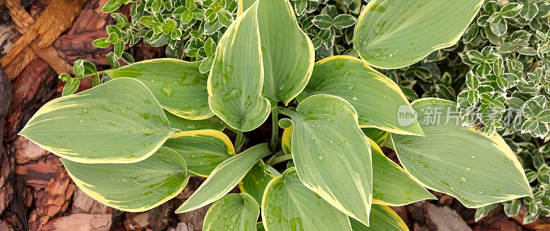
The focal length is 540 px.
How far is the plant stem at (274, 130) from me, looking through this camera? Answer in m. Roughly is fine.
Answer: The z-distance from the camera to the plant stem at (274, 130) is 0.62 metres.
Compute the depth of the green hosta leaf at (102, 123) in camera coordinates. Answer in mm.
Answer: The distance between the lens and the green hosta leaf at (102, 123) is 514 millimetres.
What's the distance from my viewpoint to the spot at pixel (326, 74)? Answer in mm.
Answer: Along the camera's viewing axis, the spot at pixel (326, 74) is 555 millimetres out.
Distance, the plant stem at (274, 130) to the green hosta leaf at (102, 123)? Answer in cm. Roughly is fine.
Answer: The actual distance between the plant stem at (274, 130) and the green hosta leaf at (102, 123) is close to 19 centimetres.
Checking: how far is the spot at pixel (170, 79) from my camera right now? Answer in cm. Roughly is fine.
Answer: The spot at pixel (170, 79) has a depth from the camera of 56 centimetres.
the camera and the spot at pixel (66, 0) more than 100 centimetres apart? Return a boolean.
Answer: False
